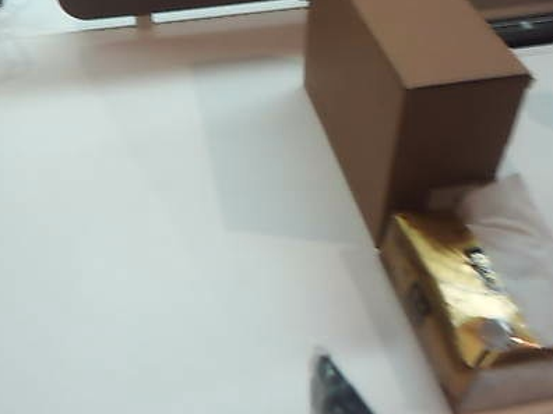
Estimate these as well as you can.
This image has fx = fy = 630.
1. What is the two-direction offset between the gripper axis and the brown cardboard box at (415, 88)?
right 14.9 centimetres; down 10.9 centimetres
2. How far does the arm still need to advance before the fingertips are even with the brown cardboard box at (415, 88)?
32.9 centimetres
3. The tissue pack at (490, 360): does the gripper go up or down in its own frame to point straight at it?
down
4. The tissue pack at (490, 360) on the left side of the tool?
no
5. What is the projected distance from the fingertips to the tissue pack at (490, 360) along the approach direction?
22.0 centimetres
